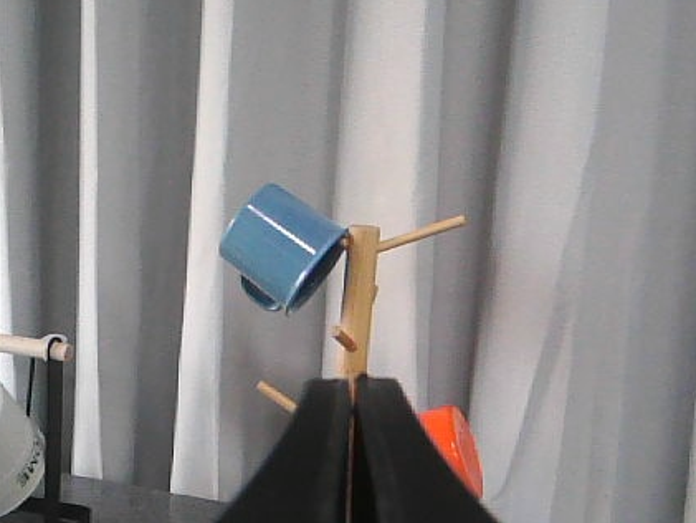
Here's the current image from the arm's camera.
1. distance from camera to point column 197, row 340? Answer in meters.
0.735
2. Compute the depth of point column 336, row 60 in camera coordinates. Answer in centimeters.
68.9
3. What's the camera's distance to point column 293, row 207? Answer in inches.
22.1
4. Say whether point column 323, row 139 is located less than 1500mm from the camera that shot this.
Yes.
